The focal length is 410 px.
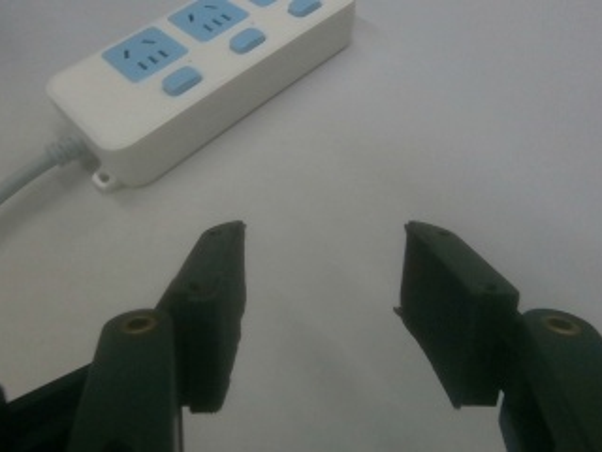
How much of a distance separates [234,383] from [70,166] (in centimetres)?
14.2

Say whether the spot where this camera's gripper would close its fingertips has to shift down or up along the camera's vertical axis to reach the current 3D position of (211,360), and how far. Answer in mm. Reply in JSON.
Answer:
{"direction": "down", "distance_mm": 17}

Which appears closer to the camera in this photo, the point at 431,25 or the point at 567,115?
the point at 567,115

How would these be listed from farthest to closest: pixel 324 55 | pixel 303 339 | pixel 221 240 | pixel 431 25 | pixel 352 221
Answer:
1. pixel 431 25
2. pixel 324 55
3. pixel 352 221
4. pixel 303 339
5. pixel 221 240

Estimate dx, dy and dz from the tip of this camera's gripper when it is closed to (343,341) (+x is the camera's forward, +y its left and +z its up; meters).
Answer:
(0.050, -0.011, -0.039)

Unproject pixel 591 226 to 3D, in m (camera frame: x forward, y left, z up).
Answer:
(0.187, -0.131, 0.000)

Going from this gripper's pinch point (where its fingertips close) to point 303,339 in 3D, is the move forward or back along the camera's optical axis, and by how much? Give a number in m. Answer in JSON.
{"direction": "forward", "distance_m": 0.050}

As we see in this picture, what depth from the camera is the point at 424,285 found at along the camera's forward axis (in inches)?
3.51

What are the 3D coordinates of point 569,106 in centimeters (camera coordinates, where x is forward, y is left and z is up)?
(22.5, -14.5, 6.5)

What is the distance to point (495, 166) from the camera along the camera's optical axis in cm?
20.5

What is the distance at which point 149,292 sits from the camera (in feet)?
0.569

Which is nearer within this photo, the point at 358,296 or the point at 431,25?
the point at 358,296

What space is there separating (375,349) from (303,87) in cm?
15.1

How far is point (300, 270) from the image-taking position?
0.583ft

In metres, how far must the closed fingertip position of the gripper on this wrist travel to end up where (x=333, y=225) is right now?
0.077

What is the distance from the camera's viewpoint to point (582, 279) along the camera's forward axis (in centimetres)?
17.4

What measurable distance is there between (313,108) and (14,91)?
0.182 m

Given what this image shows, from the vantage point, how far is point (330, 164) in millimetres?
207

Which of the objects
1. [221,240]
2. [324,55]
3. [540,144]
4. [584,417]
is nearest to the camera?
[584,417]

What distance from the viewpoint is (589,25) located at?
10.21 inches

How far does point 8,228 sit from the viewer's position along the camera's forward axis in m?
0.190

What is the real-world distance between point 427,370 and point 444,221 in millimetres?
68

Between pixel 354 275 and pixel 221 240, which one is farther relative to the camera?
pixel 354 275

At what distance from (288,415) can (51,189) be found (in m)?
0.159

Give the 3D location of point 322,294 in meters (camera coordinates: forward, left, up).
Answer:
(0.172, -0.009, -0.029)

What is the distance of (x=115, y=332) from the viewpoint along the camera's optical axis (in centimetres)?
6.5

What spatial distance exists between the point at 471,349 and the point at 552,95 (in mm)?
213
